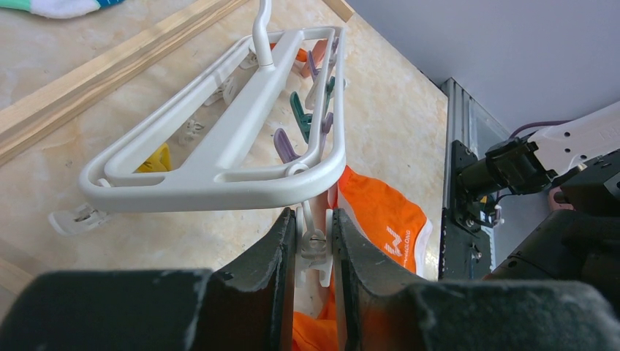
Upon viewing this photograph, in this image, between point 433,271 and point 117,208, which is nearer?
point 117,208

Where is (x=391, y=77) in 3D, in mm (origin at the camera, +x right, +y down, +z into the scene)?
(148, -191, 612)

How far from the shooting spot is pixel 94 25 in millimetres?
314

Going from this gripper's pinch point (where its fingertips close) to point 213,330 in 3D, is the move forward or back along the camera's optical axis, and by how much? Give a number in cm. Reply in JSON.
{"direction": "back", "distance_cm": 10.7}

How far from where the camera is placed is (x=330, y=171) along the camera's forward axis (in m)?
0.14

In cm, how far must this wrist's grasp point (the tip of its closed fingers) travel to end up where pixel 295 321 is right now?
17.8

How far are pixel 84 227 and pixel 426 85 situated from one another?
0.66 metres

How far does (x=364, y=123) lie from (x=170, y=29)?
0.980 feet

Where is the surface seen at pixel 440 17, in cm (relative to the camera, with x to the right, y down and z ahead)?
(27.0, -34.1, 67.6)

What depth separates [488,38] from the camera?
2.241 feet

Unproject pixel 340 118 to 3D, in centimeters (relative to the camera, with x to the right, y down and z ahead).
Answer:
(1.4, -3.1, 17.4)

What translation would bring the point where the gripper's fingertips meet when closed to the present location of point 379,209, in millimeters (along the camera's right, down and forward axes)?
(83, 25, 264)

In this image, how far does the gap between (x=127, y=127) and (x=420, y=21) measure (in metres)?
0.64

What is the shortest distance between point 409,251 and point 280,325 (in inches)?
14.00

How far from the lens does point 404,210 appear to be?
437mm

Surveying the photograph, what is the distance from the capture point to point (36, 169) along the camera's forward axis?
241mm

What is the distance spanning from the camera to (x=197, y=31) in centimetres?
37.4

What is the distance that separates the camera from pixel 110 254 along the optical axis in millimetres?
246

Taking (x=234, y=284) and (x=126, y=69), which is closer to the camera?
(x=234, y=284)

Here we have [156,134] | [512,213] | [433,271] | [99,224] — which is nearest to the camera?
[156,134]

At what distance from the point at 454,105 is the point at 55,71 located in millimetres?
702

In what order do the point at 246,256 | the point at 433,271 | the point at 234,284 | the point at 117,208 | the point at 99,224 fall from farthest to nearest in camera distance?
1. the point at 433,271
2. the point at 99,224
3. the point at 117,208
4. the point at 246,256
5. the point at 234,284

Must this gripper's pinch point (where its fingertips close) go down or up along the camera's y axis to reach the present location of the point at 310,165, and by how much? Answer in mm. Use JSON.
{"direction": "up", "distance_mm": 24}

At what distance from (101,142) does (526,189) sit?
21.75 inches

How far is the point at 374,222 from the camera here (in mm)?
401

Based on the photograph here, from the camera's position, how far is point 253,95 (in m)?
0.22
